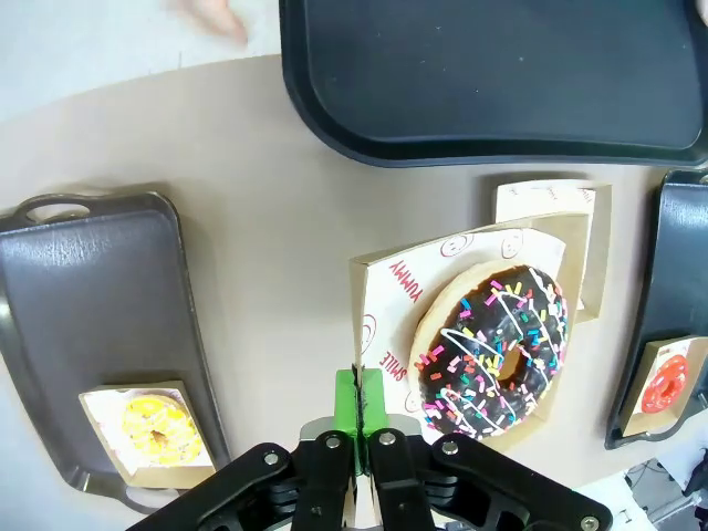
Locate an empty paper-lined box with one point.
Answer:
[553,204]

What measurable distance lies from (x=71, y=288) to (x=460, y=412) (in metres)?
0.389

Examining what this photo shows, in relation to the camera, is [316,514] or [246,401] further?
[246,401]

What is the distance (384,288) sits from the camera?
0.147 meters

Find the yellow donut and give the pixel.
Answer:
(160, 427)

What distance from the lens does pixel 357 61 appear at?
0.302 metres

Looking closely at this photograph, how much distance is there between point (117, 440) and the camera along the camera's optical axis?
371mm

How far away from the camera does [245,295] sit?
1.194 ft

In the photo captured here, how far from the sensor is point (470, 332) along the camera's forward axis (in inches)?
6.15

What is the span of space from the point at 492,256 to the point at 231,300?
0.269 m

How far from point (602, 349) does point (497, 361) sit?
353 millimetres

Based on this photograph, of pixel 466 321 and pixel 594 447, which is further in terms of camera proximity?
pixel 594 447

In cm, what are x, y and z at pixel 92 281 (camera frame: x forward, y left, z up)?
(34.6, 26.4, -1.1)

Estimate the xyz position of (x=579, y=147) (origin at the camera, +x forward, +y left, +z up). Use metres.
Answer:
(0.332, -0.217, 0.119)

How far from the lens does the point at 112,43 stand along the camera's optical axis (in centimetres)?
28.1

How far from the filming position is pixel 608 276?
38.6cm

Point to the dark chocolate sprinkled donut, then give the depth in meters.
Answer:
[492,349], 0.160 meters

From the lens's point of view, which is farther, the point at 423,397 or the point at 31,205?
the point at 31,205

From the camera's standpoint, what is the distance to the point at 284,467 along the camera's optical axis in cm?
9.1

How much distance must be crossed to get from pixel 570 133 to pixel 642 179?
115 mm
